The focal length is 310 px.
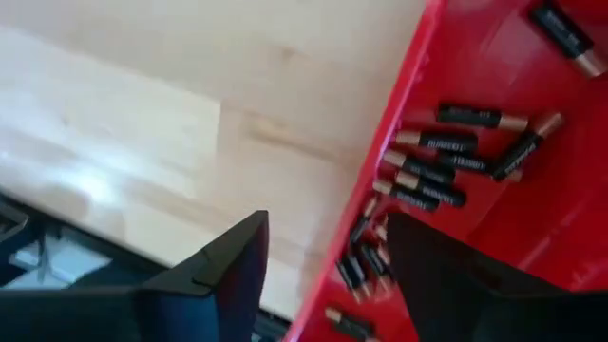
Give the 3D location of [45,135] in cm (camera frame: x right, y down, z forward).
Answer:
(-24.2, -3.3, 28.7)

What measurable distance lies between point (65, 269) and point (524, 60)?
47.1 cm

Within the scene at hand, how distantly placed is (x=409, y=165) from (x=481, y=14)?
0.278 feet

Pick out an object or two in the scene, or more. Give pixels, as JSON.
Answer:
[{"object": "long red plastic tray", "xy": [494, 248]}]

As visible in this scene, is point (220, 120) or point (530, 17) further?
point (220, 120)

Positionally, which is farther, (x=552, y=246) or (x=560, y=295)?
(x=552, y=246)

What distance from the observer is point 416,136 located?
178 millimetres

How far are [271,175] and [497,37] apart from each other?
0.157 metres

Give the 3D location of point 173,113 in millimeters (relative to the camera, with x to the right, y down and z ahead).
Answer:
(-98, -43, 231)

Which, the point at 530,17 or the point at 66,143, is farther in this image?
the point at 66,143

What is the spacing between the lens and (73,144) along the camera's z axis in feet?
0.919

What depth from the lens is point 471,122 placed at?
0.165m

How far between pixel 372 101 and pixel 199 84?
0.390 ft

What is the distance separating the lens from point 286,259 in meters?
0.258

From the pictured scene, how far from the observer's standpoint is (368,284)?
0.765ft

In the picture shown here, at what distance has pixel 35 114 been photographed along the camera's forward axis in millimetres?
279

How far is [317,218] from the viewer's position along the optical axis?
0.755 ft

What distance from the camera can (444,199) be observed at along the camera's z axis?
7.35 inches
